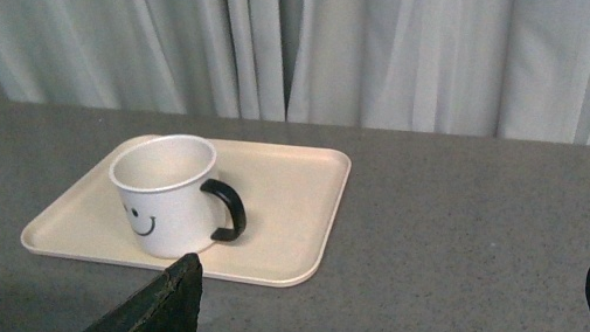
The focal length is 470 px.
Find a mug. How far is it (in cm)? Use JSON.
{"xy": [178, 207], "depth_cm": 40.8}
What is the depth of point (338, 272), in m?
0.432
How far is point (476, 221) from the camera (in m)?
0.492
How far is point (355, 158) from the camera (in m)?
0.606
